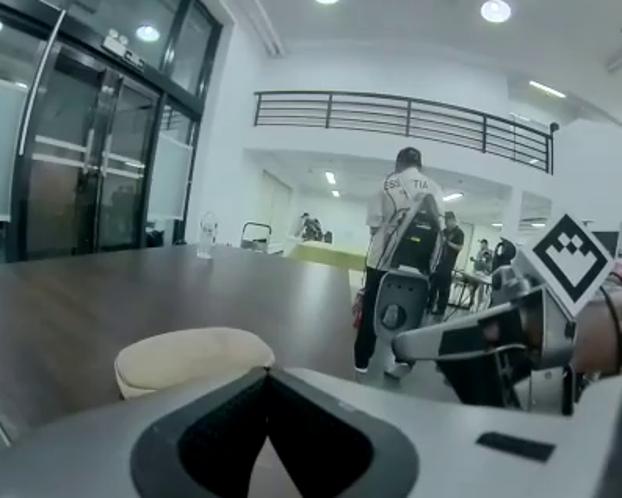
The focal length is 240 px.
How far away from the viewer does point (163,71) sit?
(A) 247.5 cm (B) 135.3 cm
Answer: (A) 247.5 cm
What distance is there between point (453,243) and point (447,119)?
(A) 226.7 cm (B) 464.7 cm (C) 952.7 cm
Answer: (A) 226.7 cm
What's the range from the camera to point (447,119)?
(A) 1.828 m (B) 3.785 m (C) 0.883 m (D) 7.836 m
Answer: (B) 3.785 m
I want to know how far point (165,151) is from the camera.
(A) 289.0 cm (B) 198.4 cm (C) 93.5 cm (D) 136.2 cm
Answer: (A) 289.0 cm
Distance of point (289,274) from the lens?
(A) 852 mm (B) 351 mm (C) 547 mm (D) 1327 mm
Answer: (A) 852 mm
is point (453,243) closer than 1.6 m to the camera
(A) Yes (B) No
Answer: (B) No
